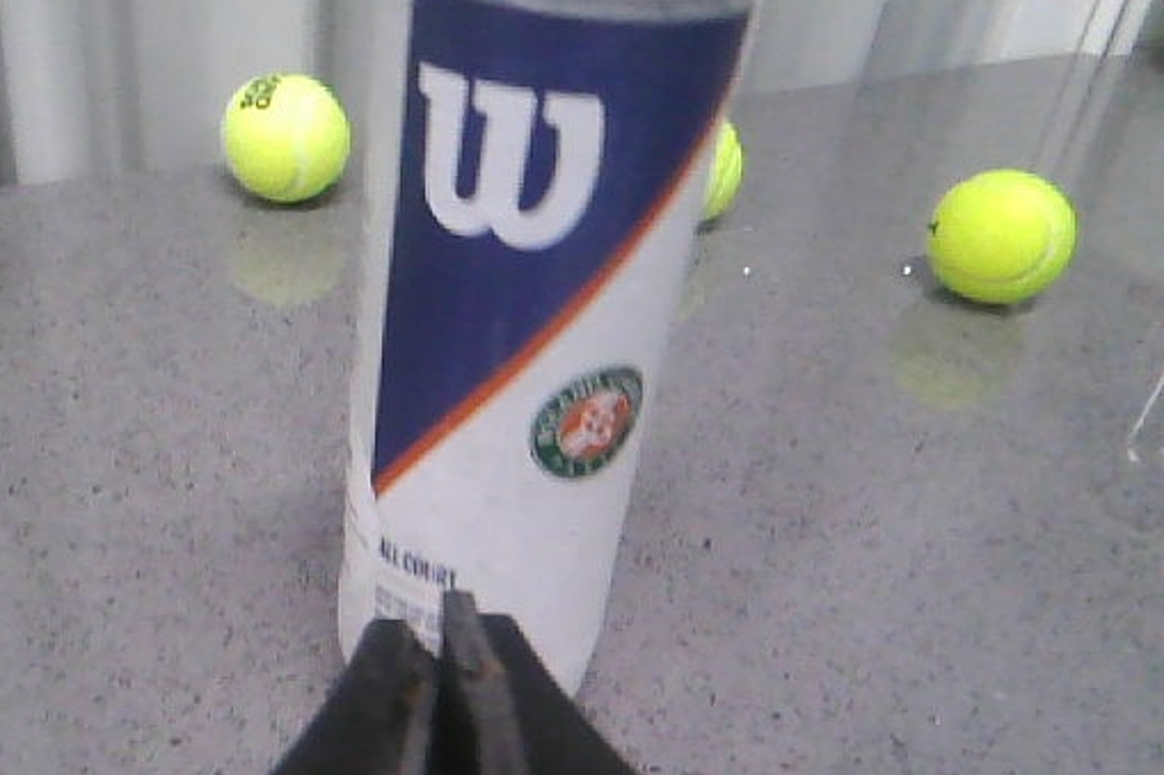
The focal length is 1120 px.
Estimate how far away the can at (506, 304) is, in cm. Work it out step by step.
True size: about 6.6 cm
Edge pixels: (360, 293), (673, 317)
Apparent size = sqrt((673 - 360)^2 + (317 - 293)^2) = 314 px
Distance from the camera = focal length * true size / apparent size = 1120 * 6.6 / 314 = 23.5 cm
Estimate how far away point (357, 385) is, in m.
0.258
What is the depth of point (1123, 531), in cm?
41.2
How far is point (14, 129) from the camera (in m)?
0.594
